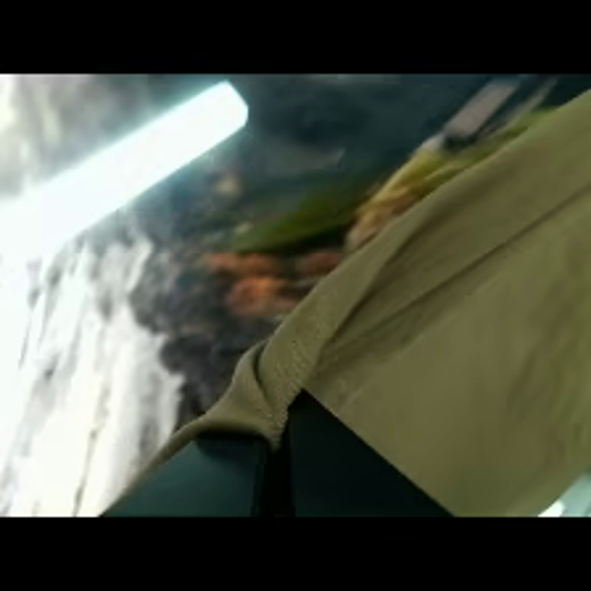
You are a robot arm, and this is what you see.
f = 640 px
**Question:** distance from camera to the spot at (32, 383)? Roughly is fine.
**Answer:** 17 inches

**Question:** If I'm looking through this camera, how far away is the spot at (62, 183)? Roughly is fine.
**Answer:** 18 inches

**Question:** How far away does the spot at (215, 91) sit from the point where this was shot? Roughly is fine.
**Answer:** 19 inches

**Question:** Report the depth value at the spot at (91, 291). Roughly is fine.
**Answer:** 18 inches

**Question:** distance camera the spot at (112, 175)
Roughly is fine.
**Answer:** 18 inches

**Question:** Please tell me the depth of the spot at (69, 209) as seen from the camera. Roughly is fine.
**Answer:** 18 inches

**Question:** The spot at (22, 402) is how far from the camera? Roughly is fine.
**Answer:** 17 inches

